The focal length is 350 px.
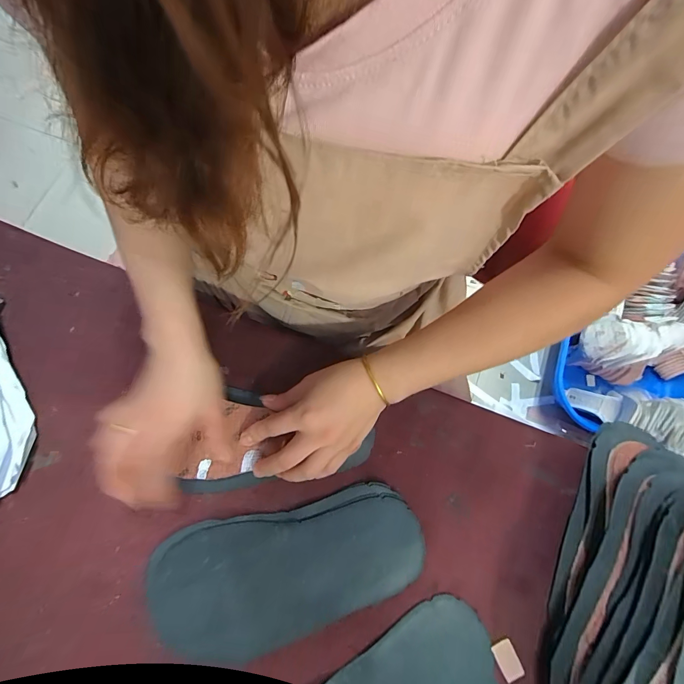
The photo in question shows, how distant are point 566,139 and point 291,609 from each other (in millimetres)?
384

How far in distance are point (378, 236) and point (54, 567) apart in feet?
1.365

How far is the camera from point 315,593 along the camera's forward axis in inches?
12.19

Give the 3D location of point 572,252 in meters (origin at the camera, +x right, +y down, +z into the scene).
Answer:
(0.177, -0.069, 0.265)

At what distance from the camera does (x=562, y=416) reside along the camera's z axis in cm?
105.7

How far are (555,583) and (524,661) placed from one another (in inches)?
2.83

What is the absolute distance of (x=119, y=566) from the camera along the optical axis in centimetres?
32.3

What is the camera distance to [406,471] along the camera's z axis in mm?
355

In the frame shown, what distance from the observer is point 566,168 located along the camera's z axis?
14.8cm

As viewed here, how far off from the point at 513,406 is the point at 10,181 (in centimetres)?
187.1

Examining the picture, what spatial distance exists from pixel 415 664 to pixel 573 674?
12.7 centimetres

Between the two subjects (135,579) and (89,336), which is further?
(89,336)

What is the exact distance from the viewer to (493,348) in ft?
0.961

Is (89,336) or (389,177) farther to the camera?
(89,336)

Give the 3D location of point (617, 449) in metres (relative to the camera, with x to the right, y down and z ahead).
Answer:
(0.284, 0.110, 0.355)

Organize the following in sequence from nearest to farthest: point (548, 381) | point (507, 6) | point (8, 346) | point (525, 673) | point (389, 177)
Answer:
point (507, 6) → point (389, 177) → point (525, 673) → point (8, 346) → point (548, 381)

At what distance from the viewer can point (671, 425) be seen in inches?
31.64

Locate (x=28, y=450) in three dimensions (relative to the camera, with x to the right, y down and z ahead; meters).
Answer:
(-0.309, 0.106, 0.340)

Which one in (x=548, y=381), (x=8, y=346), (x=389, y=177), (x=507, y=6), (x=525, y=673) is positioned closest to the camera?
(x=507, y=6)

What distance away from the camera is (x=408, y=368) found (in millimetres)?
318

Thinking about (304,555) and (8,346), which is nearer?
(304,555)

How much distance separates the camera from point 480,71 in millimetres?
133

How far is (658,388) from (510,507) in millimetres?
1088
